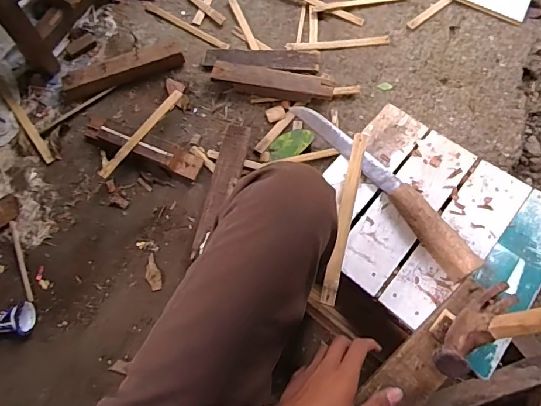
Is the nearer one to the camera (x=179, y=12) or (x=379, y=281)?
(x=379, y=281)

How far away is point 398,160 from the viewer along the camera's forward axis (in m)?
0.682

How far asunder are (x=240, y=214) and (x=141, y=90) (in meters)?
0.795

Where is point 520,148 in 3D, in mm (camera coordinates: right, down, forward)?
(622, -136, 1069)

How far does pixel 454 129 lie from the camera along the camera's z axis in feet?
3.560

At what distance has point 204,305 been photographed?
17.62 inches

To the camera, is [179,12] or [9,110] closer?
[9,110]

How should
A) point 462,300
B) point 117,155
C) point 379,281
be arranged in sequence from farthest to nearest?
point 117,155 > point 379,281 > point 462,300

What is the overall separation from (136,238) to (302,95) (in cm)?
54.2

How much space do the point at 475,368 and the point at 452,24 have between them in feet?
3.242

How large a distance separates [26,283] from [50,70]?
56.5cm

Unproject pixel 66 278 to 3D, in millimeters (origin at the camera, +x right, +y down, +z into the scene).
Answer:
(-478, 176, 977)

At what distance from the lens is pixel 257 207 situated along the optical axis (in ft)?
1.527

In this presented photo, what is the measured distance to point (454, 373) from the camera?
45.7 centimetres

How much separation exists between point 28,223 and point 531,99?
1.339m

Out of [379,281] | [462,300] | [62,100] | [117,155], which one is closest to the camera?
[462,300]

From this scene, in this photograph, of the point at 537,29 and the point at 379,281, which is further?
the point at 537,29

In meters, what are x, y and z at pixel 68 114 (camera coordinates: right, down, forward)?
(-0.531, -0.233, 1.095)

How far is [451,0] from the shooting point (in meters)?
1.222

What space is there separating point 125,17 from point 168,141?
43.9 cm

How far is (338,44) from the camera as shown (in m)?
1.178

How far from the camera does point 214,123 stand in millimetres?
1085

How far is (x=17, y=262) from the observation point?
38.40 inches
